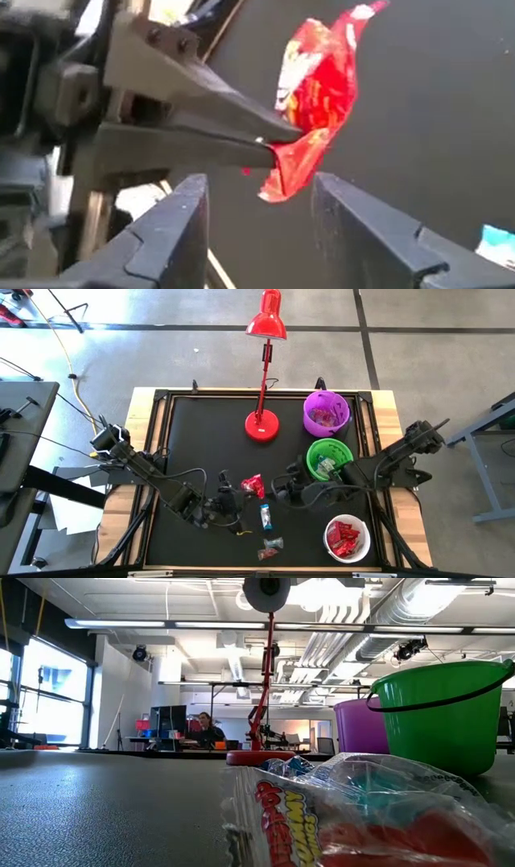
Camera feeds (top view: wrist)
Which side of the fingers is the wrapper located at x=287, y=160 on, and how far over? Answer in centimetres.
Relative to the jaws, the side-to-side position of the wrapper located at x=287, y=160 is 1.1 cm right.
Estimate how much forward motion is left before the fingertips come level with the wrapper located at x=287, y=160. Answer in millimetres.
The wrapper located at x=287, y=160 lies ahead of the gripper tips, along the gripper axis, by 43 mm.
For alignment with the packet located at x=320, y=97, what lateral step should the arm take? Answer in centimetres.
For the fingers to line up with the packet located at x=320, y=97, the hand should shift 2.3 cm right.
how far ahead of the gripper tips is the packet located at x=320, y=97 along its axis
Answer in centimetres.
Measured along the approach axis, the fingertips are short of the packet located at x=320, y=97 by 5.1 cm.
